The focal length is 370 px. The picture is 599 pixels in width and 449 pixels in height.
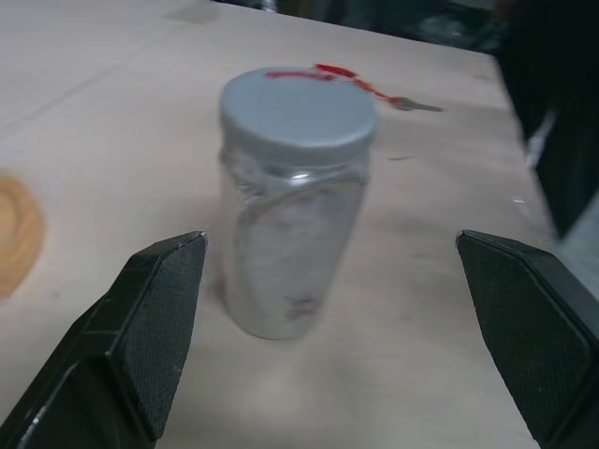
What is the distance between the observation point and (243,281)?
0.473 feet

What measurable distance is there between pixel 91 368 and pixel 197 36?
0.466m

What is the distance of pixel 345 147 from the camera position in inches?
4.34

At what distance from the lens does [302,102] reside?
0.120 m

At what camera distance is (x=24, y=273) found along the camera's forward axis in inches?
6.82

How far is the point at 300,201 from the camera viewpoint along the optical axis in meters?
0.119

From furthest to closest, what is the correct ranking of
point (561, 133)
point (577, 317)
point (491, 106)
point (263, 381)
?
point (561, 133) → point (491, 106) → point (263, 381) → point (577, 317)

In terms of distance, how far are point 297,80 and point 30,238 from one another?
0.153 meters

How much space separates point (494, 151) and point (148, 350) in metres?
0.336

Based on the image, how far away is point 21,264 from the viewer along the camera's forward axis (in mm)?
172

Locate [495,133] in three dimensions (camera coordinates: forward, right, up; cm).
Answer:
(34.6, 18.5, 8.7)

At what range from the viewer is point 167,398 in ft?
0.234

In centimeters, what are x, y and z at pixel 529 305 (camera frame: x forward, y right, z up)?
(7.1, 4.5, -1.6)

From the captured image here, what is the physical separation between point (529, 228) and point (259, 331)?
7.83 inches

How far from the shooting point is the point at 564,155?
860 millimetres

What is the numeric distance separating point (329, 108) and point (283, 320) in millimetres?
90

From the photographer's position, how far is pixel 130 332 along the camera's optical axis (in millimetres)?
61

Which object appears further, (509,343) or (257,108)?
(257,108)

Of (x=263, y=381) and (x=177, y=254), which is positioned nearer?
(x=177, y=254)

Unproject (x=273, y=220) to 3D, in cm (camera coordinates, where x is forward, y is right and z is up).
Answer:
(12.3, -0.8, 0.2)

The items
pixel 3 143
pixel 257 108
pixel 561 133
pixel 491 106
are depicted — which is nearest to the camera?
pixel 257 108

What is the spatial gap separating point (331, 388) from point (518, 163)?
26.5 cm
